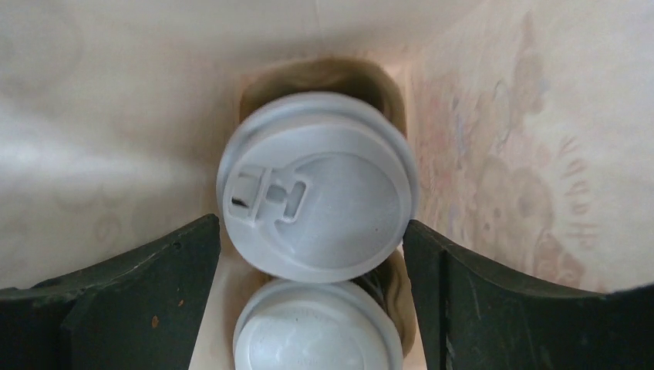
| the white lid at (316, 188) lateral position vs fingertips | 0.3 centimetres right |
